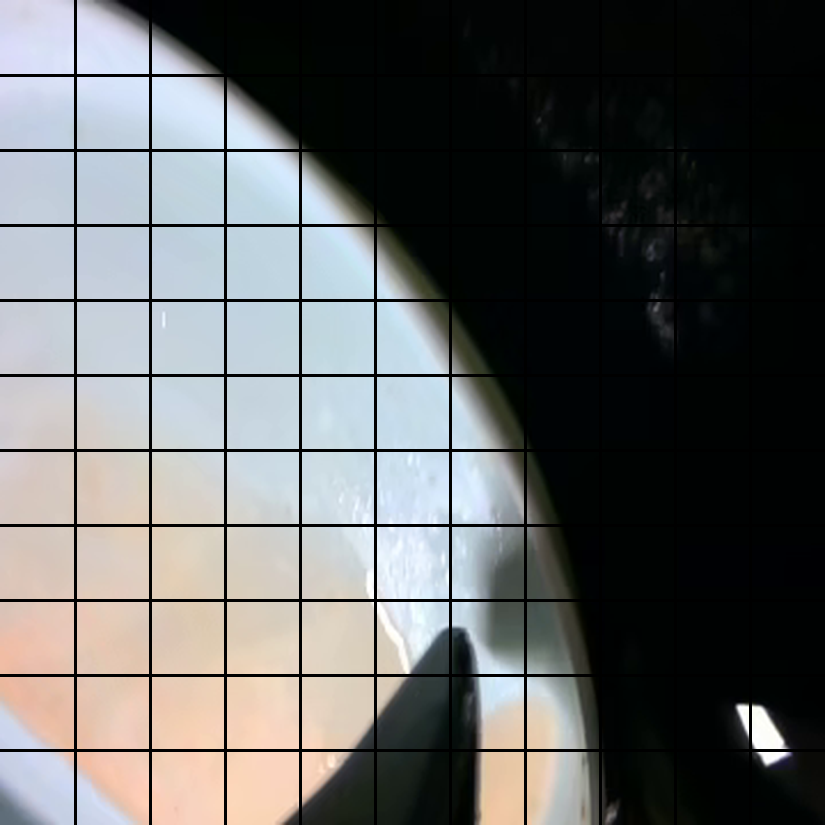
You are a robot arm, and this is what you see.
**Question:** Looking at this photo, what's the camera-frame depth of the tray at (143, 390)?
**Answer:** Somewhere near 120 millimetres.

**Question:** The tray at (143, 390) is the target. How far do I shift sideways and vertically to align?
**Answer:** Translate 62 millimetres left and 24 millimetres up.

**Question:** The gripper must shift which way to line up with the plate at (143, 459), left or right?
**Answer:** Left!

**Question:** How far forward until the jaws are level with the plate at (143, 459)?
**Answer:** 37 millimetres along the approach axis.

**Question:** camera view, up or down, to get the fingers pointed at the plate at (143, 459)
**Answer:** Move up in the image.

